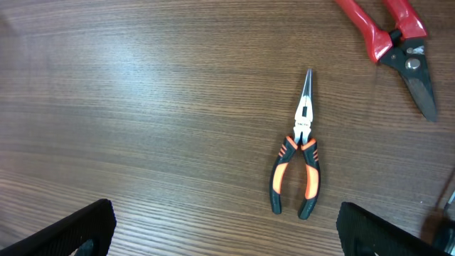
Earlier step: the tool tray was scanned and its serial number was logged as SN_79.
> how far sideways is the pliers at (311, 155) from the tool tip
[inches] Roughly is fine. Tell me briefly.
About 4 inches right.
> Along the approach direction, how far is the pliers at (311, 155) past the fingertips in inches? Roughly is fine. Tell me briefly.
6 inches.
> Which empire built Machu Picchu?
The Inca Empire built Machu Picchu.
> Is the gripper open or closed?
It's open.
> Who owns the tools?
I can't tell who owns them from a photo.
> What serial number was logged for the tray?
The logged serial number was SN_79.
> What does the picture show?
A wooden surface seen from above with orange-and-black needle-nose pliers, a red-handled cutting tool at the top right, and dark gripper fingers at the bottom corners.
